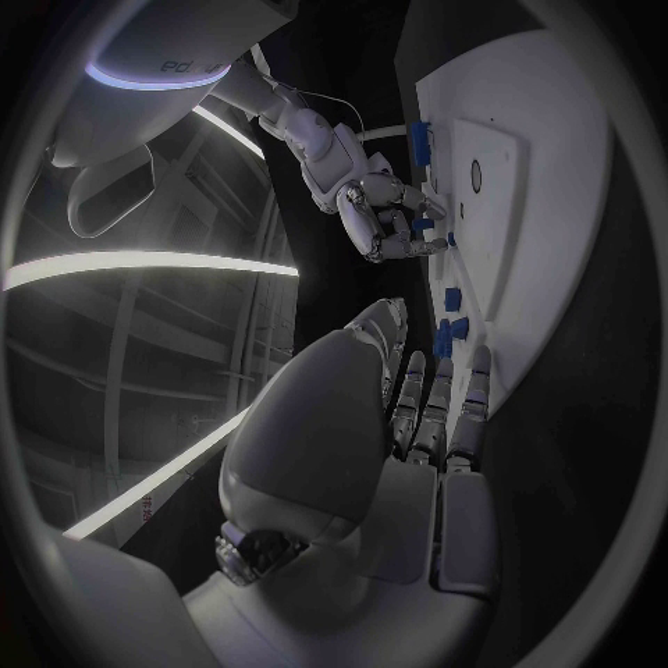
Of the surface at <192, 206> and the surface at <455, 405>, the one sitting further away is the surface at <192, 206>.
Straight-line distance, the surface at <486, 454> to the surface at <202, 405>: 319.1cm.
The surface at <482, 281> sits 12.5cm from the camera.
